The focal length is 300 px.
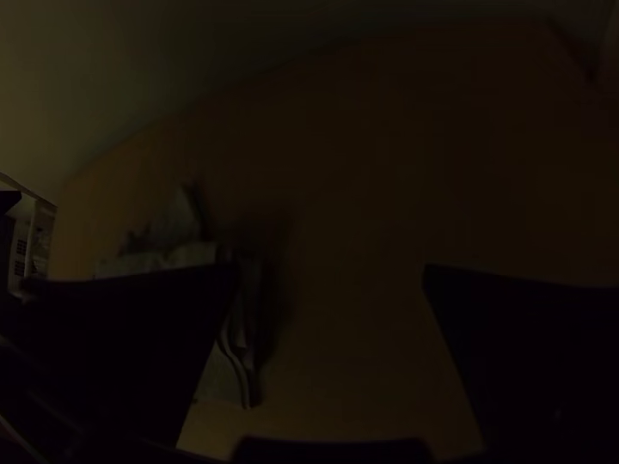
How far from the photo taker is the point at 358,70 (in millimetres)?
347

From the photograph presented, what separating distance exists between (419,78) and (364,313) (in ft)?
0.92

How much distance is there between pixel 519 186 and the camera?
235 millimetres

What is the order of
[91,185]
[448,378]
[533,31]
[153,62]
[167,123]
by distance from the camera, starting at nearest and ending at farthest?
[448,378]
[533,31]
[153,62]
[167,123]
[91,185]

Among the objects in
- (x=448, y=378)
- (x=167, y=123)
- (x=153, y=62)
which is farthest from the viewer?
(x=167, y=123)

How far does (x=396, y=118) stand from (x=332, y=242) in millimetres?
159

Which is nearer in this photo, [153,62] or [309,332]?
[309,332]

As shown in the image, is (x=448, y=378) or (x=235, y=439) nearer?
(x=448, y=378)

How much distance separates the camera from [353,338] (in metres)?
0.27

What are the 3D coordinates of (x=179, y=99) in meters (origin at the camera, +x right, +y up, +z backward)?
(-0.253, 0.243, -0.482)

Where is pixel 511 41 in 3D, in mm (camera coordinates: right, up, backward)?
(274, 253, -269)

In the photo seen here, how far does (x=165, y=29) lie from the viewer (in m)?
0.33

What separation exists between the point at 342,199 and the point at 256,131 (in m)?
0.17

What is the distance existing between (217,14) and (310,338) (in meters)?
0.43

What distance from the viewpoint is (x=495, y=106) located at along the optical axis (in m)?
0.26

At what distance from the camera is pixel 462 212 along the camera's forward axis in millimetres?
254

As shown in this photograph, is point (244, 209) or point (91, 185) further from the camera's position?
point (91, 185)

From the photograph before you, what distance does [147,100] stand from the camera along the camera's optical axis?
0.47m

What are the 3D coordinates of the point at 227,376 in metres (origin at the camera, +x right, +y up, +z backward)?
(-0.093, -0.164, -0.295)

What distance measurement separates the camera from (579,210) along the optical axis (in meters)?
0.20

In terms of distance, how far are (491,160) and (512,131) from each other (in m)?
0.05

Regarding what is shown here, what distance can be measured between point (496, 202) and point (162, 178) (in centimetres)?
46.9

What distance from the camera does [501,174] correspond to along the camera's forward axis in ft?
0.81
